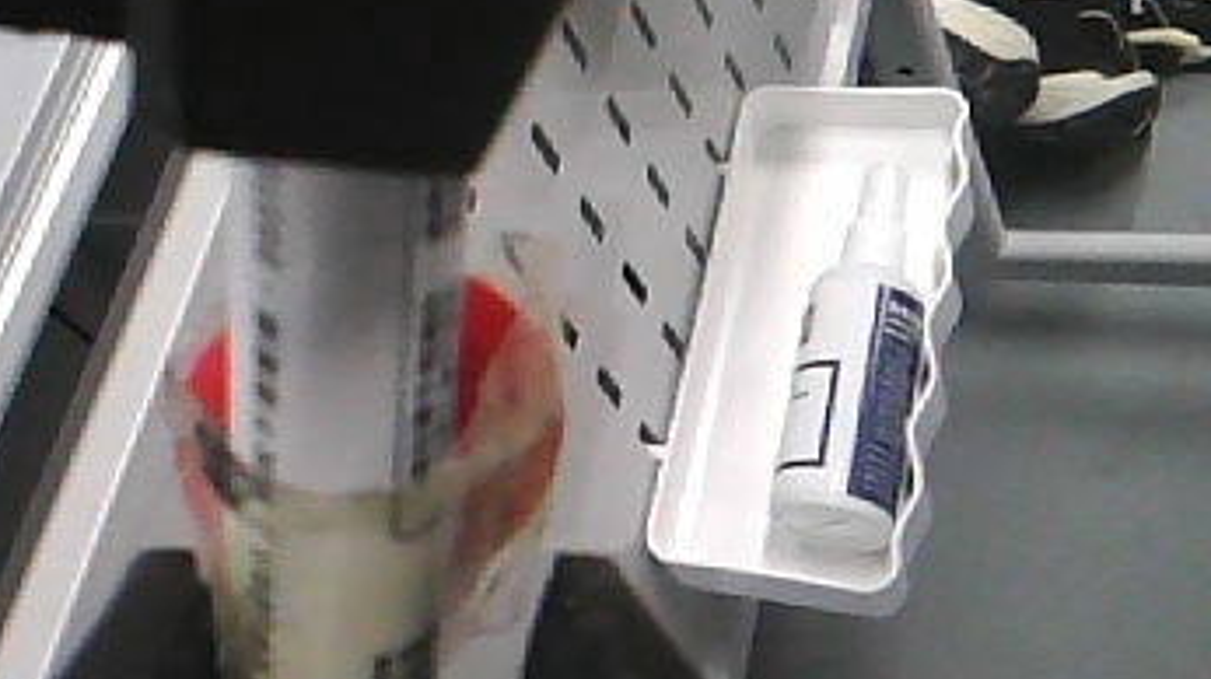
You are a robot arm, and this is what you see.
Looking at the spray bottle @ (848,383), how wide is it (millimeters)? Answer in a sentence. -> To grasp the spray bottle @ (848,383), the gripper must open about 40 mm.
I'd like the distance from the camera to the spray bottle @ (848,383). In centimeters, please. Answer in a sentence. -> In this image, the depth of the spray bottle @ (848,383) is roughly 58.4 cm.
